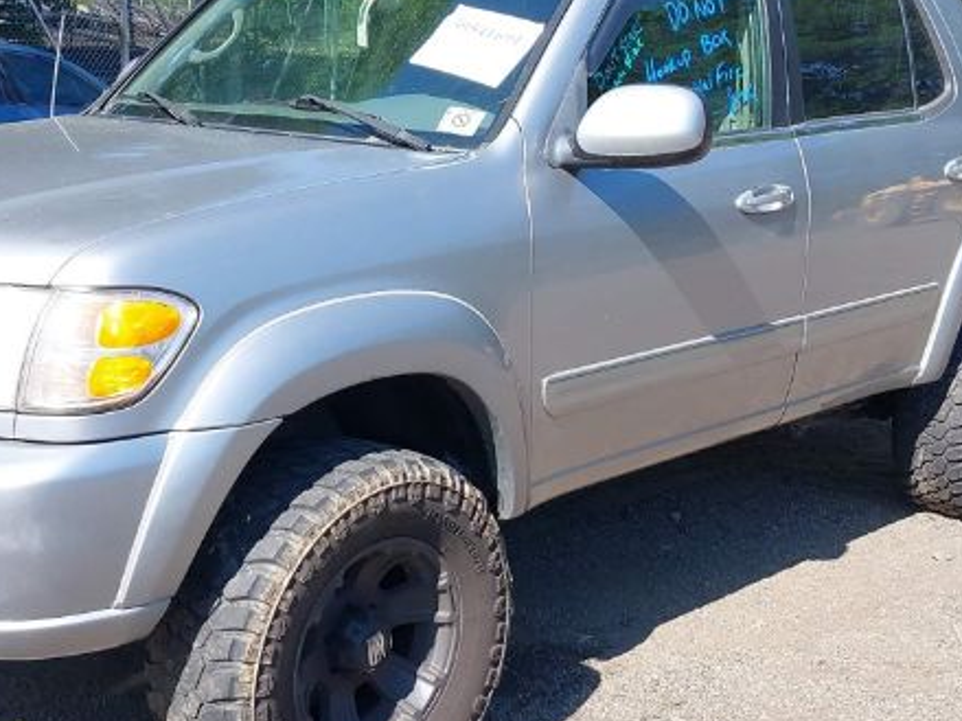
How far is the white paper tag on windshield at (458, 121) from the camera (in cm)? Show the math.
Edges: (440, 117), (485, 124)
Physical size ≈ 11.2 cm
Apparent size = sqrt((485 - 440)^2 + (124 - 117)^2) = 46 px
Focal length ≈ 1470 px
Distance from the camera = focal length * physical size / apparent size = 1470 * 11.2 / 46 = 357.9 cm
